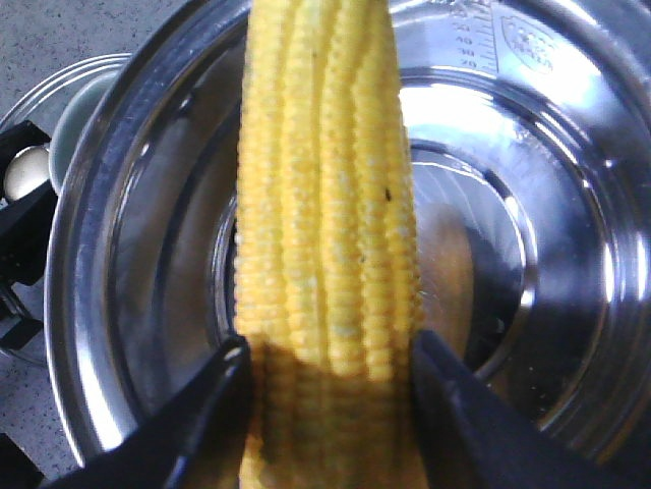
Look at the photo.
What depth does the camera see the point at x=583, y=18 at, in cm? 15.7 cm
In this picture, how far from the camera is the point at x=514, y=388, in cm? 22.0 cm
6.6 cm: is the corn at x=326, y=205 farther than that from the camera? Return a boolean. true
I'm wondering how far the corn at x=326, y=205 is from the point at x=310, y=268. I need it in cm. 1.4 cm
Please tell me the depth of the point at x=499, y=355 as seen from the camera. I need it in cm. 23.4 cm
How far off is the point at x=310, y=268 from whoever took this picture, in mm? 109 mm
